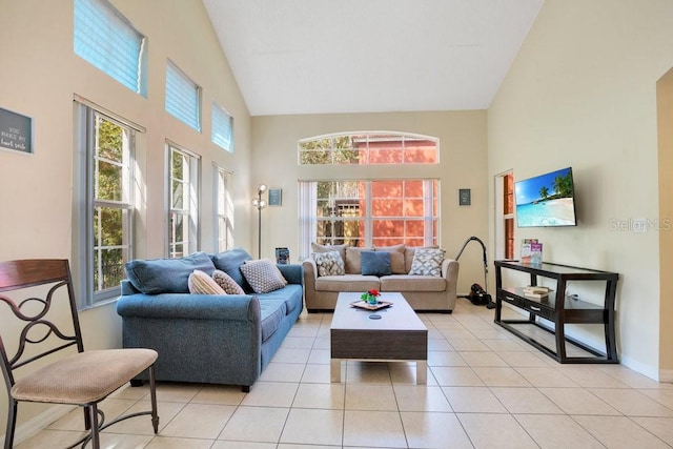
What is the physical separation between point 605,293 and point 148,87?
439 centimetres

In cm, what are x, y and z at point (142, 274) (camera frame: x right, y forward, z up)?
(-140, 229, -36)

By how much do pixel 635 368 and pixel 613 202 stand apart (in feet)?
4.44

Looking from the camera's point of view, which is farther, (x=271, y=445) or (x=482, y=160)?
(x=482, y=160)

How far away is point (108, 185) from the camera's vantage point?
8.26 ft

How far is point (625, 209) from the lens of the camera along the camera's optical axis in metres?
2.62

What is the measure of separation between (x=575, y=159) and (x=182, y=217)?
419 cm

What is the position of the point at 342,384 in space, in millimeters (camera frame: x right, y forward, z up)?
(43, 2328, -1177)

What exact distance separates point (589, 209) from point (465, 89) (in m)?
2.63

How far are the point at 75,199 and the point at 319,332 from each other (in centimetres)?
247

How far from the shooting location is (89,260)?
222 cm

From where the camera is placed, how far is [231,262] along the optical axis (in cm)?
341

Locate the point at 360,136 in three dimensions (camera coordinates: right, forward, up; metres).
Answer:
(0.41, 5.41, 1.51)

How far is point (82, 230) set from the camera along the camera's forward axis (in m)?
2.17

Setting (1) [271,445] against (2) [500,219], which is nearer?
(1) [271,445]

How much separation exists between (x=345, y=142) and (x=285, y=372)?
394cm

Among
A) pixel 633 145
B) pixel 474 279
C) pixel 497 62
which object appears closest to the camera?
pixel 633 145

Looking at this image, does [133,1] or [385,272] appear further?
[385,272]

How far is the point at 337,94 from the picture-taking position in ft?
16.0

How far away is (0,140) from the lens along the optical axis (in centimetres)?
162

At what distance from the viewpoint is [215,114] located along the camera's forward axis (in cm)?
432

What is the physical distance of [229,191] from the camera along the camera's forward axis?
187 inches

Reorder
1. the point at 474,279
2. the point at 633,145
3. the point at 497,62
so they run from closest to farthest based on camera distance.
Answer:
the point at 633,145, the point at 497,62, the point at 474,279
